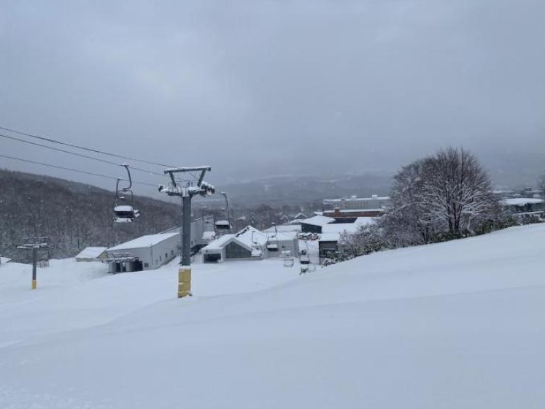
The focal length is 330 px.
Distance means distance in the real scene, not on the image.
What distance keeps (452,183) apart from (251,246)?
27308 mm

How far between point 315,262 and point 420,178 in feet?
69.3

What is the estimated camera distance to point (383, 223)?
2715 cm

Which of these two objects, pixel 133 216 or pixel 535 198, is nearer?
pixel 133 216

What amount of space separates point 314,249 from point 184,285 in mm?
42692

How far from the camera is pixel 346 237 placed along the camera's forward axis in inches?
1442

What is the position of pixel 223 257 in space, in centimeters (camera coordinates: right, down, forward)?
(-590, 639, 4046)

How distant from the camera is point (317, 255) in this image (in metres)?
46.9

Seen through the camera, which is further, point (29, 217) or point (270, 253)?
point (29, 217)

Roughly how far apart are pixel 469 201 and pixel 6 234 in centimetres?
8633

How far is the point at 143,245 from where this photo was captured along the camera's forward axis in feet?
127

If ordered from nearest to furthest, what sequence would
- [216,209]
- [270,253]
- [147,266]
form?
[216,209]
[147,266]
[270,253]

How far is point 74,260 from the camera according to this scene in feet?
145

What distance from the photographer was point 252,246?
42.5 meters

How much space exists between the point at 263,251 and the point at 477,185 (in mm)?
28674

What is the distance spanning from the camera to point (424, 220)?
69.3 ft

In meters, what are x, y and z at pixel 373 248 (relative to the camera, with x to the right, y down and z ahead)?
(4.75, 2.07, 15.64)

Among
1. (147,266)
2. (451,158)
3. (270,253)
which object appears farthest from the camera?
(270,253)

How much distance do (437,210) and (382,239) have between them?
22.4ft

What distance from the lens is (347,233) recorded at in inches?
1554

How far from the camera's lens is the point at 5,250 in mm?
66421

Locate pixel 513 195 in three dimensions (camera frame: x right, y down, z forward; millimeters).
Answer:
(39758, -1501, 54919)

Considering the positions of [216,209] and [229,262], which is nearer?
[216,209]
